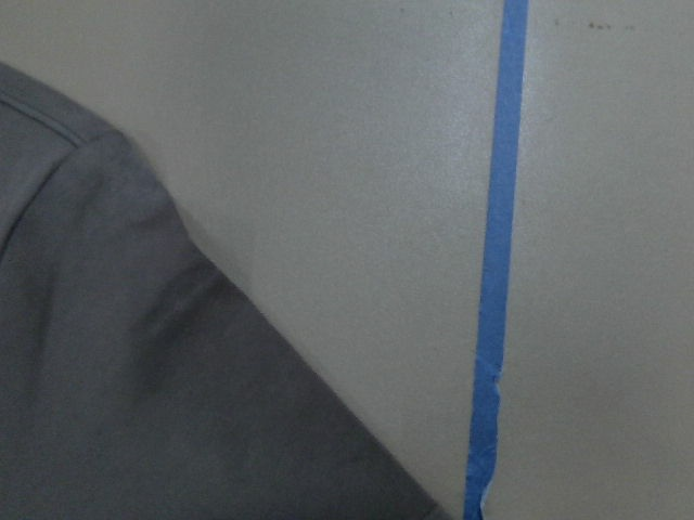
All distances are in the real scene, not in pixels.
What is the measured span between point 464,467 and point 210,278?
0.383 ft

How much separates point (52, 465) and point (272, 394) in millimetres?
84

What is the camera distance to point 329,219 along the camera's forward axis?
199 mm

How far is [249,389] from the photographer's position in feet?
0.612

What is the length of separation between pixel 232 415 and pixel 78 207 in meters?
0.103

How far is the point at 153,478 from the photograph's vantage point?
7.16 inches

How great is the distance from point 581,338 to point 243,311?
0.127 m

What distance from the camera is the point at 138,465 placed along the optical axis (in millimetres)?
183

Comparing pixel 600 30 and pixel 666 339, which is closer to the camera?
pixel 666 339

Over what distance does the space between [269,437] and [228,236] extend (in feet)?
0.256

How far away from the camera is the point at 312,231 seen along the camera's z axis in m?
0.198

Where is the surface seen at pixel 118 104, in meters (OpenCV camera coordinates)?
(-0.097, -0.065, 0.211)

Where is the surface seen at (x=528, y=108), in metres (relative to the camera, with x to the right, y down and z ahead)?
(0.074, -0.061, 0.205)

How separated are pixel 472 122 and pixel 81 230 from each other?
0.162 metres

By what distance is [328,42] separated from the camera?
0.702 feet

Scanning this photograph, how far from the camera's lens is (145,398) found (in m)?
0.187

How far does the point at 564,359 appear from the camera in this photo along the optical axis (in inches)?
7.30

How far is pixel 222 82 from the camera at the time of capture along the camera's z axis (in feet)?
0.694

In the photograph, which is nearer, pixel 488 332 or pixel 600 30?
pixel 488 332

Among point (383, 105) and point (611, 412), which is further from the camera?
point (383, 105)

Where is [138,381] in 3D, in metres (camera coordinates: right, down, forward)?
(-0.079, 0.046, 0.188)
